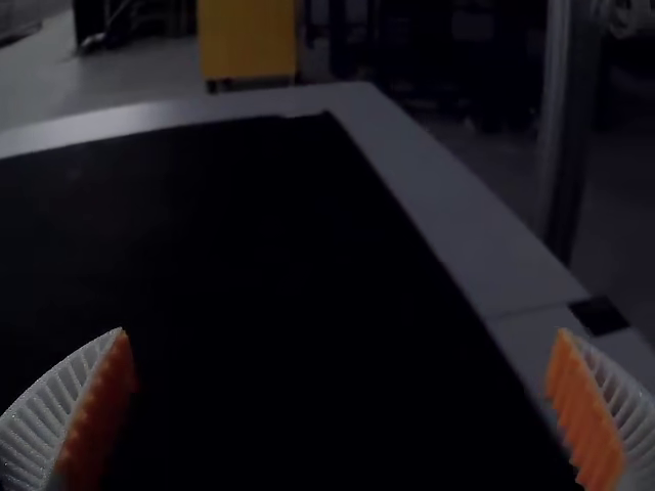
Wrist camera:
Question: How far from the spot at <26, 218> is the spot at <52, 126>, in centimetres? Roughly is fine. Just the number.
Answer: 50

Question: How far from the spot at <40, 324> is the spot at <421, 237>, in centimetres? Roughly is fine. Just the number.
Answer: 37

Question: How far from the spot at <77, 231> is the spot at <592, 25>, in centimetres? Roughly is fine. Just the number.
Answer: 85

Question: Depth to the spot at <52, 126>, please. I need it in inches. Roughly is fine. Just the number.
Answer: 40

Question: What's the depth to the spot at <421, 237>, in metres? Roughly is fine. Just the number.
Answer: 0.56

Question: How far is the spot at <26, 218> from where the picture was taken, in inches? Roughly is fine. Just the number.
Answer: 24

